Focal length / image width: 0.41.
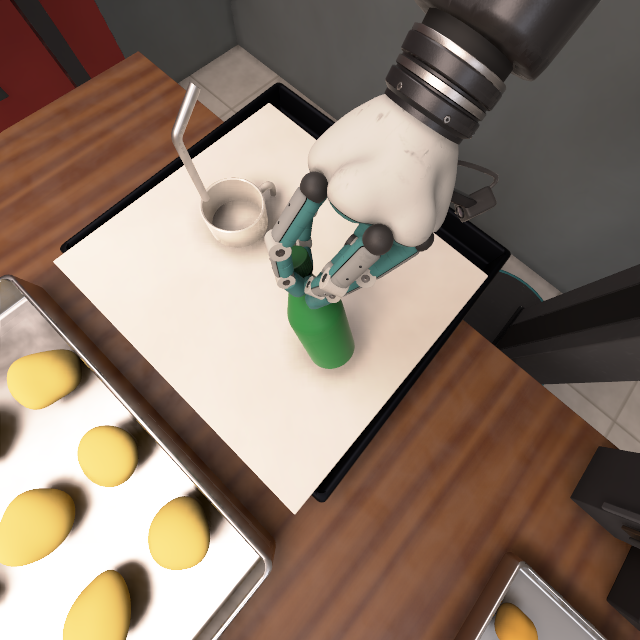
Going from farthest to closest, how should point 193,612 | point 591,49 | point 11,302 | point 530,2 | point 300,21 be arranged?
point 300,21
point 591,49
point 11,302
point 193,612
point 530,2

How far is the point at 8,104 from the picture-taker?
46.61 inches

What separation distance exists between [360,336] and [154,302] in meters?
0.312

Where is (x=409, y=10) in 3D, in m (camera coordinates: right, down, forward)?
(0.327, -1.129, 1.019)

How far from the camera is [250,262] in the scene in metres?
0.442

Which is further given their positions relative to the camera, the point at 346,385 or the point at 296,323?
the point at 346,385

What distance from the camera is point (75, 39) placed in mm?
1202

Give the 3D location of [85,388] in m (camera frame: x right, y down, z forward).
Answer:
(-0.356, 0.104, 0.424)

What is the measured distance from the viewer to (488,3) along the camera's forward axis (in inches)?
4.43

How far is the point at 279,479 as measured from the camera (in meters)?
0.366

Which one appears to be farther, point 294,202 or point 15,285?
point 15,285

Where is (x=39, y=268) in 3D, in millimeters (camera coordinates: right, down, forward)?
(-475, -87, 473)

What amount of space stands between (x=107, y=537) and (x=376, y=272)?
49.4 cm

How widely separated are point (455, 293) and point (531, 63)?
0.355m

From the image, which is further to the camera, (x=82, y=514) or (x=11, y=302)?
(x=11, y=302)

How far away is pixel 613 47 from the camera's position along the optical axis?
767 millimetres

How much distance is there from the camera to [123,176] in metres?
0.528

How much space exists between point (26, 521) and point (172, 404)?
20.1 centimetres

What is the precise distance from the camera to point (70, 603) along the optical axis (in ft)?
1.172

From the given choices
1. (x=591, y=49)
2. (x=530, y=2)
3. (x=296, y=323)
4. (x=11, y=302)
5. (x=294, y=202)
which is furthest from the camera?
(x=591, y=49)

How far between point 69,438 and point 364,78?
1703 mm

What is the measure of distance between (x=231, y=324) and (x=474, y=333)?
1.340 ft

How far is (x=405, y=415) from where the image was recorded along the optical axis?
44.6 cm
